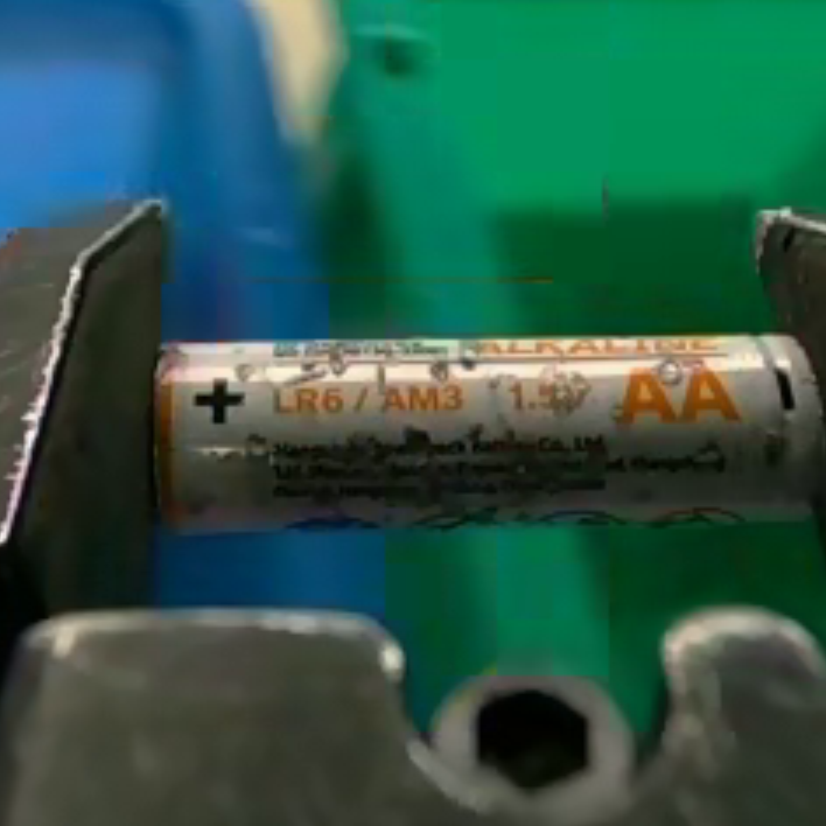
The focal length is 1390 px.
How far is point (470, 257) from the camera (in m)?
0.160
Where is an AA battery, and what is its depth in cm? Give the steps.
Position in the image: (484, 432)
Edges: (160, 437), (821, 426)
Apparent size = sqrt((821 - 160)**2 + (437 - 426)**2) = 661 px
Physical size ~ 4.6 cm
Depth = focal length * physical size / apparent size = 1390 * 4.6 / 661 = 9.7 cm
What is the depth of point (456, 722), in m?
0.061
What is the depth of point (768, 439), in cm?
9.7
